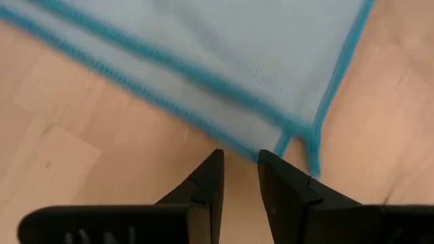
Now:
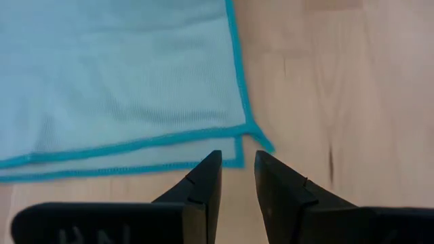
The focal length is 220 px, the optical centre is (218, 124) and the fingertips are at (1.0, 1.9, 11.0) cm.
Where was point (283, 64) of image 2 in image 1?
[398, 74]
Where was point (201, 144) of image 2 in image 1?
[242, 110]
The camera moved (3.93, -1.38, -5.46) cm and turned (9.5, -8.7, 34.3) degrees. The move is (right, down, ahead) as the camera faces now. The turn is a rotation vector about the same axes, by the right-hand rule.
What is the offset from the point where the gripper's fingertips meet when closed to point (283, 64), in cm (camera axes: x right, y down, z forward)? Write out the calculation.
Match in image 1: (398, 74)
Lens distortion: small
Without the rotation = (398, 74) rotated by (-9.5, 8.7, -34.3) degrees = (389, -2)
Disparity in x = 389 - 283 = 106 px
Pixels from centre = 389 - 218 = 171 px
Depth = (focal length * move right - pixels from centre * move ahead) / disparity = (220 * 3.93 - 171 * (-5.46)) / 106 = (864.6 - (-933.66)) / 106 = 1798.26 / 106 = 17.0 cm
Right of the camera = (x - centre x) * depth / focal length = (283 - 218) * 17.0 / 220 = 5.0 cm
Down from the camera = (y - centre y) * depth / focal length = (64 - 124) * 17.0 / 220 = -4.6 cm
From the fingertips = (right, down, depth) - fingertips = (5.0, -4.6, 17.0) - (1.0, 1.9, 11.0) = (4.0, -6.5, 6.0) cm
Is that point where the fingertips would close? no
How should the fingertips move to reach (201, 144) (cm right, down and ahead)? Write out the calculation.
Match in image 1: (242, 110)
Lens distortion: small
Without the rotation = (242, 110) rotated by (-9.5, 8.7, -34.3) degrees = (273, 123)
Disparity in x = 273 - 201 = 72 px
Pixels from centre = 273 - 218 = 55 px
Depth = (focal length * move right - pixels from centre * move ahead) / disparity = (220 * 3.93 - 55 * (-5.46)) / 72 = (864.6 - (-300.3)) / 72 = 1164.9 / 72 = 16.2 cm
Right of the camera = (x - centre x) * depth / focal length = (201 - 218) * 16.2 / 220 = -1.3 cm
Down from the camera = (y - centre y) * depth / focal length = (144 - 124) * 16.2 / 220 = 1.5 cm
From the fingertips = (right, down, depth) - fingertips = (-1.3, 1.5, 16.2) - (1.0, 1.9, 11.0) = (-2.3, -0.4, 5.2) cm
Is that point where the fingertips would close? no
